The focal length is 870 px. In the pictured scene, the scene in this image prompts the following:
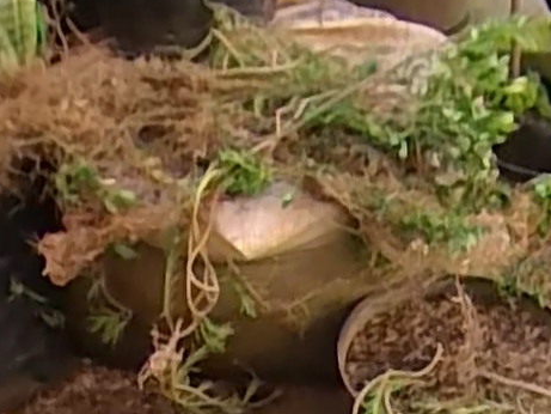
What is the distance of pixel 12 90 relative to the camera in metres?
0.652

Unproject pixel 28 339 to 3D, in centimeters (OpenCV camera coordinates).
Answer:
(-19.5, 10.6, 72.3)

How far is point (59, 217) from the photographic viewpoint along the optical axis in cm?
61.8

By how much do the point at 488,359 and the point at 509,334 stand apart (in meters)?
0.034

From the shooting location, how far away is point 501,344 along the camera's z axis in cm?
62.6

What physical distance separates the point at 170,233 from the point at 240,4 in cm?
22.8

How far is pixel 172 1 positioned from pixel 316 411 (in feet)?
1.161

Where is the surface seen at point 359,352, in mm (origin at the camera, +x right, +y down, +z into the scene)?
(62, 107, 637)

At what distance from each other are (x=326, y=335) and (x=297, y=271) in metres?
0.100

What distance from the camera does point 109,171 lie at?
0.599 m

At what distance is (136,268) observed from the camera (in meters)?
0.634

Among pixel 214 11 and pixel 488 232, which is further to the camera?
pixel 214 11

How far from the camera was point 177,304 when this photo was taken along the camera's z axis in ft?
2.057

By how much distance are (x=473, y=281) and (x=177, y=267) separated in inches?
8.78

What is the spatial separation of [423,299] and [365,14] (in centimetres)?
27.1

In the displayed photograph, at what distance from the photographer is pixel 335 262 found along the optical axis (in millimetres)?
598

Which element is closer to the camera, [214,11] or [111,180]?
[111,180]

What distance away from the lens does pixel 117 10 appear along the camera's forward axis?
0.762 meters

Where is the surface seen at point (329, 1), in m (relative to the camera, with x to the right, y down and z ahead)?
(0.050, -0.183, 0.788)

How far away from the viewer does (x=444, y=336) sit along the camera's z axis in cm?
62.7
